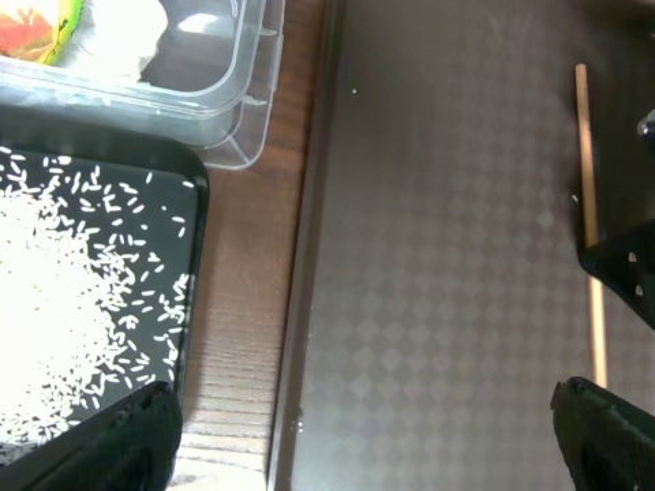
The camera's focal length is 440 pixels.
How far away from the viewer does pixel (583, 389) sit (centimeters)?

8.8 cm.

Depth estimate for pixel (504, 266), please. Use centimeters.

30.0 cm.

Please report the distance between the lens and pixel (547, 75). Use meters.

0.315 m.

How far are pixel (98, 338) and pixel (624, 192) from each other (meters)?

0.371 m.

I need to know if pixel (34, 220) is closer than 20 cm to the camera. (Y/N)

N.

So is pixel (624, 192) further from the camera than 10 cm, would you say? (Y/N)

Y.

